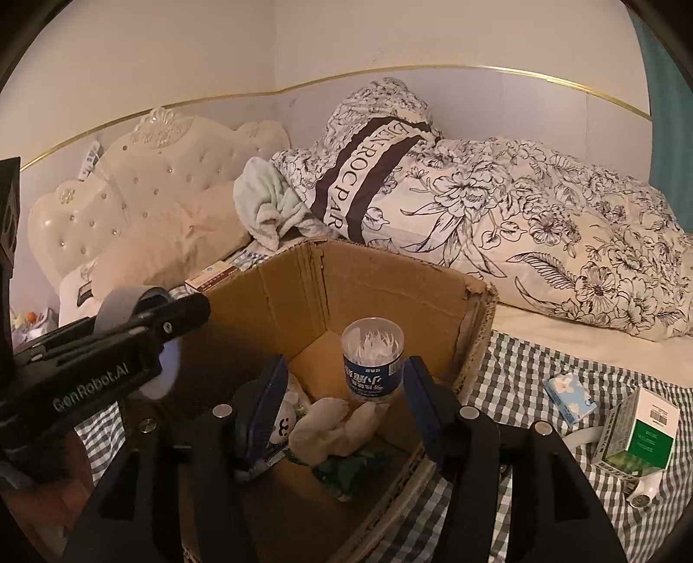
Of the spot at pixel (428,396) and the spot at pixel (278,291), nearest the camera position is the spot at pixel (428,396).
The range from the camera to the spot at pixel (214,393) is 26.2 centimeters.
Of the two, the spot at pixel (317,301) and the spot at pixel (214,92), the one nearest the camera is the spot at pixel (317,301).
The camera's distance to the spot at pixel (526,246) comes out to 35.9 centimeters.
From where the picture was taken, the spot at pixel (346,100) is about 73.6 centimeters away.
The distance of the spot at pixel (317,301) from the spot at pixel (278,291) is about 6.7 centimeters.
From the spot at pixel (346,100) to the spot at pixel (214,393) it is 90.7 centimeters.
